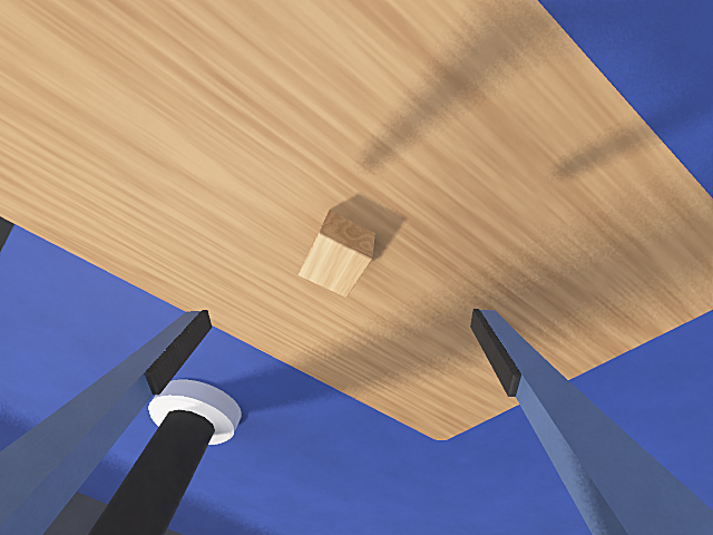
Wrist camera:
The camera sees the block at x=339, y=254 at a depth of 16.3 cm.
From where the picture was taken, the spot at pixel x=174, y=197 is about 19.0 cm away.
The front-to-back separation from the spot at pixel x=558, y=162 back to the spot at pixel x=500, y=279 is 4.3 cm.
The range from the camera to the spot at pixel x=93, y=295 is 25.0 cm.
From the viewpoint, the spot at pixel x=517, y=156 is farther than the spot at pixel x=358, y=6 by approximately 2.6 cm.
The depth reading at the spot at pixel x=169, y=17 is 13.9 cm.
